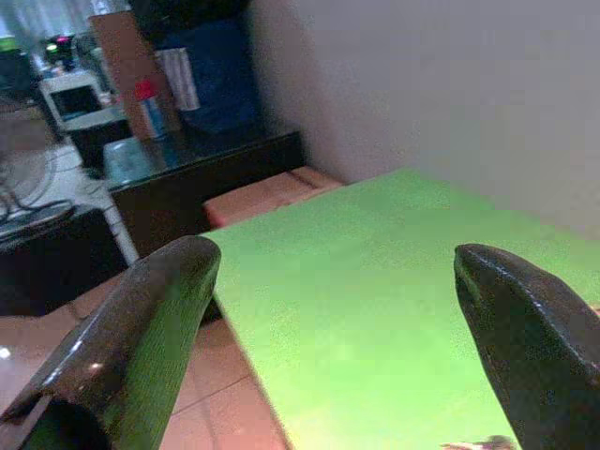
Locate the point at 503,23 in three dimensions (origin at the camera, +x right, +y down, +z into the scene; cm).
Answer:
(25.4, -25.9, 48.5)

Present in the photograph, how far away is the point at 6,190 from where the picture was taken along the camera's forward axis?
1271 millimetres

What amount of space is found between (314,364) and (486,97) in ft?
1.45

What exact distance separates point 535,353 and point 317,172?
96.8 centimetres

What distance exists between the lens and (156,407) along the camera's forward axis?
72 millimetres

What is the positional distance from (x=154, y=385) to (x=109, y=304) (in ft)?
0.06

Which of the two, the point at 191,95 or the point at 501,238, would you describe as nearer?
the point at 501,238

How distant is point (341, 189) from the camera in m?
0.71

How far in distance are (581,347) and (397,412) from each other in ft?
0.98

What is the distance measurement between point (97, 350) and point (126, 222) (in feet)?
3.10

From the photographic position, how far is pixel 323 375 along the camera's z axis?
36.4 centimetres

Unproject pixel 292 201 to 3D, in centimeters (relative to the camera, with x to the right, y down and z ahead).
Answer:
(-2.8, -6.0, 89.8)

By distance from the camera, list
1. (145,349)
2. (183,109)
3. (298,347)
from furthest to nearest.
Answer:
(183,109), (298,347), (145,349)

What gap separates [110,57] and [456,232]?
1.06 metres

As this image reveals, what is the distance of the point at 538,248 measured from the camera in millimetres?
494

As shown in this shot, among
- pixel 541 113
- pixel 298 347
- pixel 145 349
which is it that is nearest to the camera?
pixel 145 349

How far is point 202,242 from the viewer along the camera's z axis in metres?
0.09

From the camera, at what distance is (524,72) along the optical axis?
48.5 cm

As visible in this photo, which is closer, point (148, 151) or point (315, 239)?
point (315, 239)

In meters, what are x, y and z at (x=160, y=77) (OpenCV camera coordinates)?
(-0.433, -0.451, 1.149)

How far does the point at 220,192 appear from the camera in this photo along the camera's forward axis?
100.1cm

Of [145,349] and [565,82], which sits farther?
[565,82]

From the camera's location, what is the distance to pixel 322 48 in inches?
32.96
